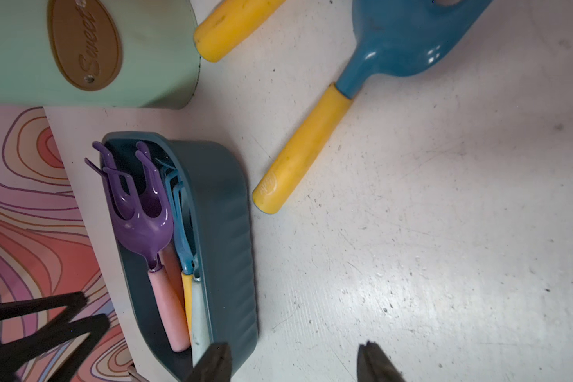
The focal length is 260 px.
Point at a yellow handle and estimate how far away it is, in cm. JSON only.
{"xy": [302, 149], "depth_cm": 17.8}
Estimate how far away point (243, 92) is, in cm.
21.8
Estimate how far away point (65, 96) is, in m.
0.187
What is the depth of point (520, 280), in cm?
13.8
